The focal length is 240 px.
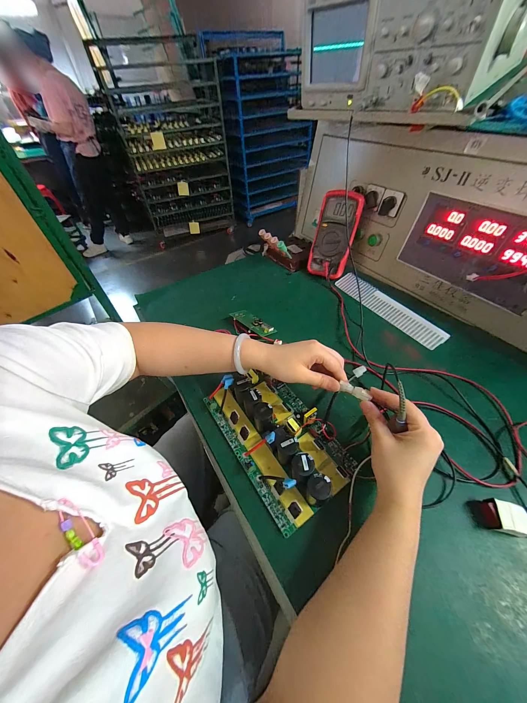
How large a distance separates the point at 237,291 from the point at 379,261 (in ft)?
1.207

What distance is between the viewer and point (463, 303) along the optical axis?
1.584 feet

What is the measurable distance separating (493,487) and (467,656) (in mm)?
179

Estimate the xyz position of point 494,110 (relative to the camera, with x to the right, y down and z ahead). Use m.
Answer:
(0.426, -0.445, 0.449)

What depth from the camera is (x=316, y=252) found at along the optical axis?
0.642m

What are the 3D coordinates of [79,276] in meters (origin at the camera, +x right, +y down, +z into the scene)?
(-0.650, -0.265, 0.857)

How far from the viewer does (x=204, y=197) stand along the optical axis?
8.109ft

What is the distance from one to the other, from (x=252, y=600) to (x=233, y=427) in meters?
0.276

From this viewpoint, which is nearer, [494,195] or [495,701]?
[495,701]

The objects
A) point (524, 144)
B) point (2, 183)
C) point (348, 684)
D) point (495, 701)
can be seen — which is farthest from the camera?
point (2, 183)

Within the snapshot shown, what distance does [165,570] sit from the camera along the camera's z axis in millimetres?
208

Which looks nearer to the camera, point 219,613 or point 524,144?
point 219,613

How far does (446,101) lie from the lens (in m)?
0.378

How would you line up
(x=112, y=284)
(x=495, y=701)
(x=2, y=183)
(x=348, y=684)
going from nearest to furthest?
(x=348, y=684) → (x=495, y=701) → (x=2, y=183) → (x=112, y=284)

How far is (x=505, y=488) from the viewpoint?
0.320 m

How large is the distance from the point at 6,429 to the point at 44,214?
2.627ft

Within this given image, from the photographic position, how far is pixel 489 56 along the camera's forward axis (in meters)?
0.358

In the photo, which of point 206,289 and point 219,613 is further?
point 206,289

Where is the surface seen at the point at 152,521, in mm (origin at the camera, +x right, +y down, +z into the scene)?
(-112, 171, 245)

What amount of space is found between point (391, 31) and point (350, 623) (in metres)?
0.754

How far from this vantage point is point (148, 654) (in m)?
0.160

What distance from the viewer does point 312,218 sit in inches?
29.17

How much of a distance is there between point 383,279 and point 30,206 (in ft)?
3.164
